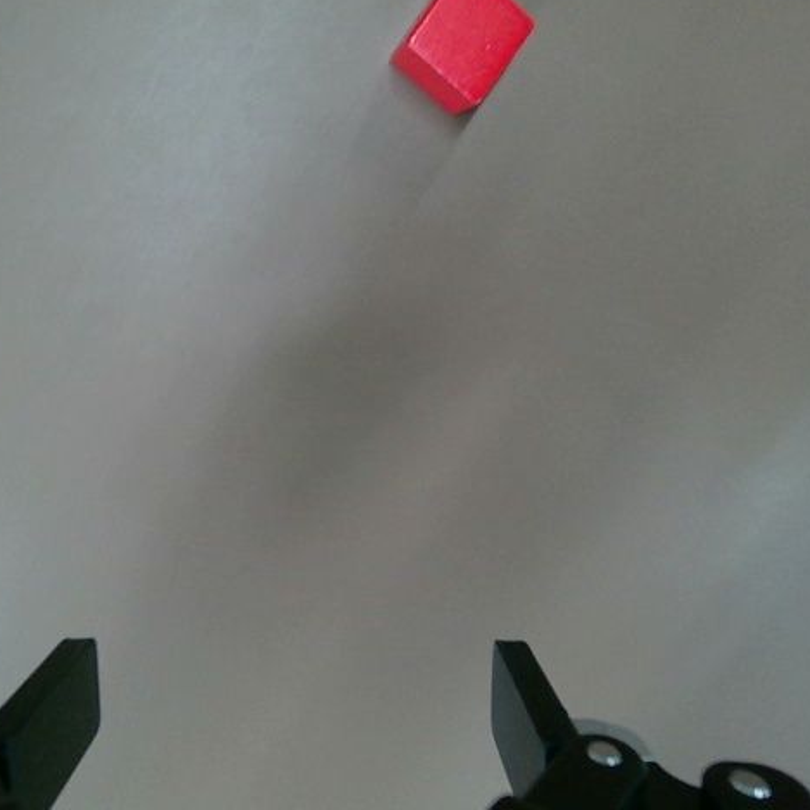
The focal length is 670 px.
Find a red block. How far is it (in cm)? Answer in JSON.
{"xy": [468, 33], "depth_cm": 33.0}
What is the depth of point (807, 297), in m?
0.444
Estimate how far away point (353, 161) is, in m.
0.384
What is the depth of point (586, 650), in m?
0.501
